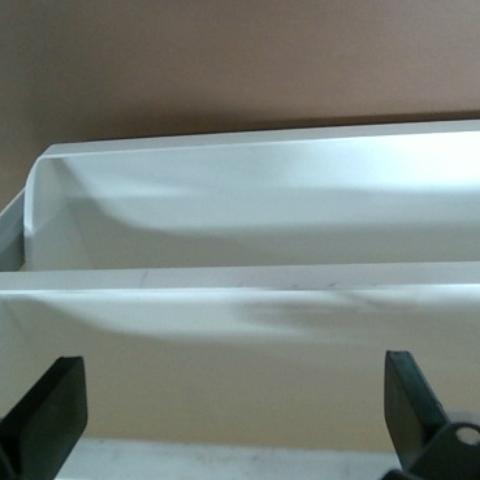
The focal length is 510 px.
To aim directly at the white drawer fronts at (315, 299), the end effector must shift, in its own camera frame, up.
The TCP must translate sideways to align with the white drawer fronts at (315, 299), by 27 mm to the right.
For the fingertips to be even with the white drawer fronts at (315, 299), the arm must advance 15 mm.
